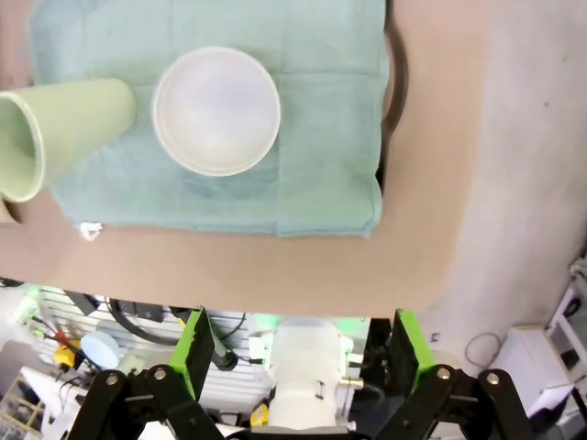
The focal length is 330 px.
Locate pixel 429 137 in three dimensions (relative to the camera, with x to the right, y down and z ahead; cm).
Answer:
(13.9, -9.2, 31.8)

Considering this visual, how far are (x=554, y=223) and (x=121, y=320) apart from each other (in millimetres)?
1780

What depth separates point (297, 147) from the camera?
0.331 m

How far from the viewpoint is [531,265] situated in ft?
4.575

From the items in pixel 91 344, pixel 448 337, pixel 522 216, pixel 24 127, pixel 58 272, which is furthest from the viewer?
pixel 448 337

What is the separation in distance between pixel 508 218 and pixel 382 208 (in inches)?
50.20

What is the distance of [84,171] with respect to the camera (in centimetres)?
35.8

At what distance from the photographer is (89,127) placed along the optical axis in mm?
231

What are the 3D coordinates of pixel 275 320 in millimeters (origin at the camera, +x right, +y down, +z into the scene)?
(-38, 184, 636)

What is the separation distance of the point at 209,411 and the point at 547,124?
164.5cm

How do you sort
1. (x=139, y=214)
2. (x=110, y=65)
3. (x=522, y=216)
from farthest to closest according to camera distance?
1. (x=522, y=216)
2. (x=139, y=214)
3. (x=110, y=65)

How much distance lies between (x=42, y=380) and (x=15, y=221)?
2.708 feet

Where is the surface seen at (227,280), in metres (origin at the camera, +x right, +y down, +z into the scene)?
(-0.088, 0.070, 0.425)

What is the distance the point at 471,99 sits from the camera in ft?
0.963

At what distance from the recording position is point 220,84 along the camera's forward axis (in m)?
0.283

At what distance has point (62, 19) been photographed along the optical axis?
0.260 m

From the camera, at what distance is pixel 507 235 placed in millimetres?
1335

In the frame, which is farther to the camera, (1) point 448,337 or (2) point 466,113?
(1) point 448,337

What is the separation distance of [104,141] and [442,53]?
0.338m

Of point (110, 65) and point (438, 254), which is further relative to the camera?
point (438, 254)

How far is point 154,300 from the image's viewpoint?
0.457 metres

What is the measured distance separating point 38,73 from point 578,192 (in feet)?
6.238

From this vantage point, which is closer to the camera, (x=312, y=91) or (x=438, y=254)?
(x=312, y=91)
